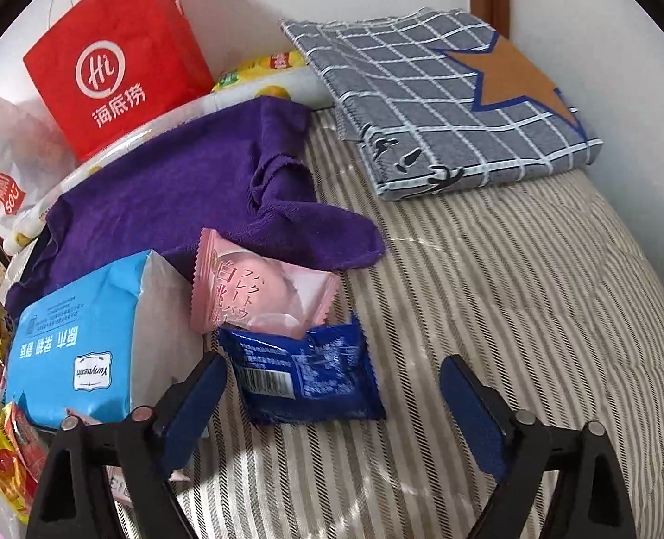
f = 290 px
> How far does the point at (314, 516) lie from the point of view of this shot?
Roughly 0.089m
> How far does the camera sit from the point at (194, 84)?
Roughly 0.271m
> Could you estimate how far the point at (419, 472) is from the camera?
Roughly 0.096m
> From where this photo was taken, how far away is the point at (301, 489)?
Roughly 0.098m
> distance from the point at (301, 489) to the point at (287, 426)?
Roughly 0.031m
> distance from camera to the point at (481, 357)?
Roughly 0.121m
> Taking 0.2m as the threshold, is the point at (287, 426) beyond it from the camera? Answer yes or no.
No
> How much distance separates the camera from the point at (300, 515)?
Roughly 0.090m
